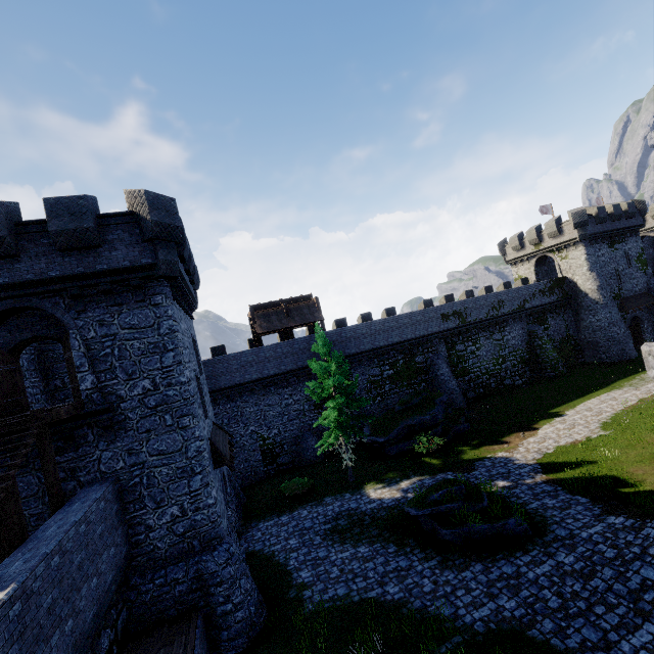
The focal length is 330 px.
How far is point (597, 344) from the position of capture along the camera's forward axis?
120 feet

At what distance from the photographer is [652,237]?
52.2 metres

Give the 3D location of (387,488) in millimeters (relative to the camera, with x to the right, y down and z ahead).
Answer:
(3655, 9736, 19656)

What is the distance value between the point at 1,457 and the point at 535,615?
15.9 meters

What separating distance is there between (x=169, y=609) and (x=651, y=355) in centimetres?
2307

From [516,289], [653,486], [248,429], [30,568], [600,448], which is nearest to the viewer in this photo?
[30,568]

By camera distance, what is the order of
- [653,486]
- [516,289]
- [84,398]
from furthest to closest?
[516,289]
[653,486]
[84,398]

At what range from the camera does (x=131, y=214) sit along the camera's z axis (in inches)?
494

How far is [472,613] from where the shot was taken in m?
10.5

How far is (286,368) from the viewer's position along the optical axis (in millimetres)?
27891

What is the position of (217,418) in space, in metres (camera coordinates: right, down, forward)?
(-8.86, 7.38, 26.38)

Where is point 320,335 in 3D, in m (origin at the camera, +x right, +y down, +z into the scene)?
(-0.44, 0.58, 21.84)

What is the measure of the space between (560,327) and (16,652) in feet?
153

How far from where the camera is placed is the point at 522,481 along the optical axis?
17.2 m

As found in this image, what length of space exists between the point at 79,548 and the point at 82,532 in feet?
1.33

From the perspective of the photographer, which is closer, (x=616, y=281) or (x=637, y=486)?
(x=637, y=486)

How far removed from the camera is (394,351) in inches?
1246

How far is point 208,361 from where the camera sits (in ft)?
85.7

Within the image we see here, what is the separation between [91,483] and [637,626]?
56.9 ft

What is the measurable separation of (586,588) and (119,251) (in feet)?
64.1

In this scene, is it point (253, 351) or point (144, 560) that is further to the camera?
point (253, 351)

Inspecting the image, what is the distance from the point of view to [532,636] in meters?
9.43
